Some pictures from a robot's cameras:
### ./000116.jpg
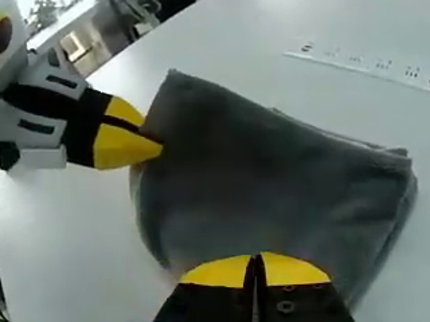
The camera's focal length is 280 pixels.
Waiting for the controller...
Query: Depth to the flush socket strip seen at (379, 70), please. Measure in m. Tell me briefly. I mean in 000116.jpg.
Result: 0.311 m.
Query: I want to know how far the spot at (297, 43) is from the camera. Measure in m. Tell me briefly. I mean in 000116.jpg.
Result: About 0.415 m.
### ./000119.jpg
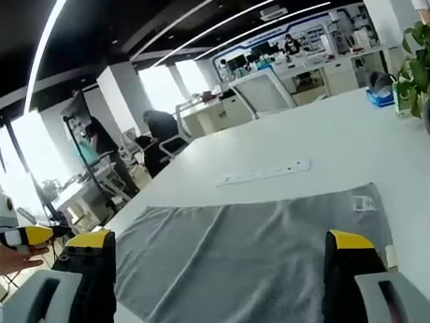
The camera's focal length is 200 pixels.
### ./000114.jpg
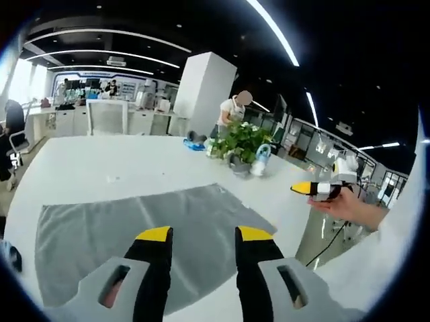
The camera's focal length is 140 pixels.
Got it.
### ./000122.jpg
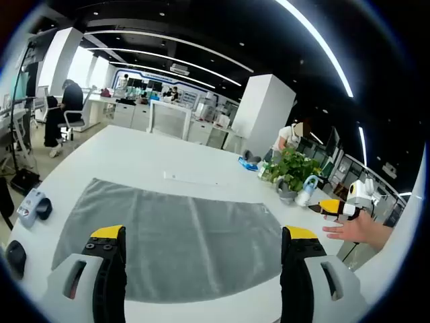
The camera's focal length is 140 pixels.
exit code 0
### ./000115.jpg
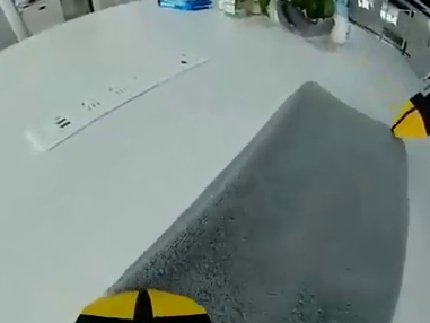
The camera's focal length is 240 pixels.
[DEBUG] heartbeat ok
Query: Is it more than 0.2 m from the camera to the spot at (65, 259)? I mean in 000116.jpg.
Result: Yes.
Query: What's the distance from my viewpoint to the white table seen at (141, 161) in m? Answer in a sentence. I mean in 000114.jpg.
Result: It's roughly 0.637 m from the lens.
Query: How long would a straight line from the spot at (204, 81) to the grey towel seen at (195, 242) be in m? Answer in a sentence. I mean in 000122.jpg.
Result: It's about 7.160 m.
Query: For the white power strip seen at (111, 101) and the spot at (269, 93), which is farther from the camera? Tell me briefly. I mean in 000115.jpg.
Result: The spot at (269, 93), by depth.
